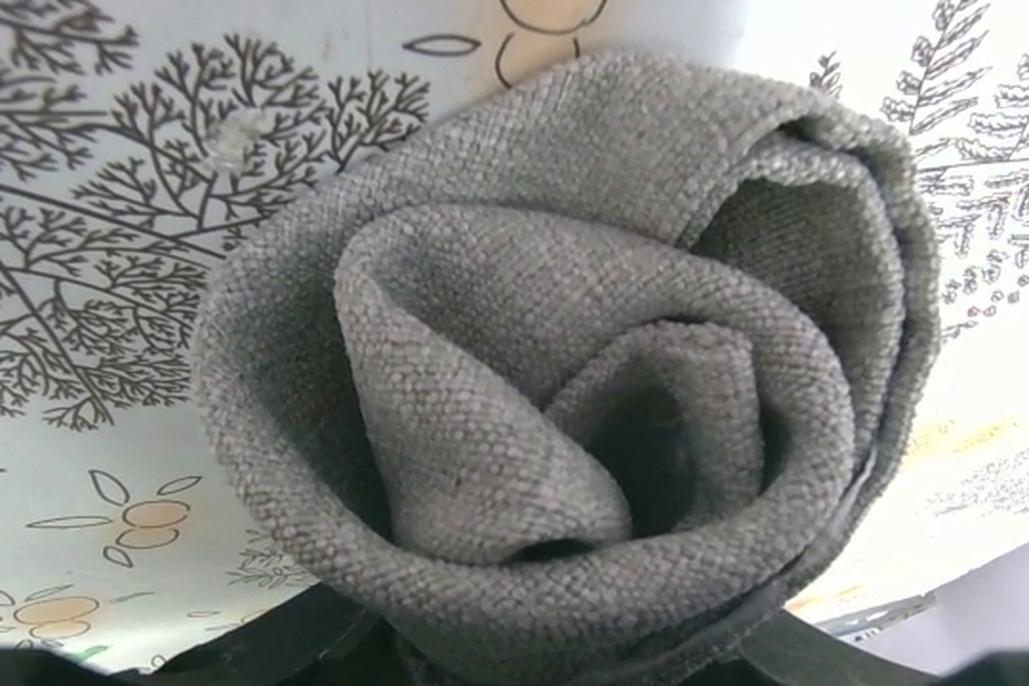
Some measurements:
For this image, determine the depth of the grey napkin @ <564, 380>. (in cm) Round it. Answer: From the lens, the grey napkin @ <564, 380> is about 7cm away.
open gripper how much for the grey napkin @ <564, 380>, in cm? Round it. Answer: A grasp on the grey napkin @ <564, 380> requires a jaw opening of about 6cm.
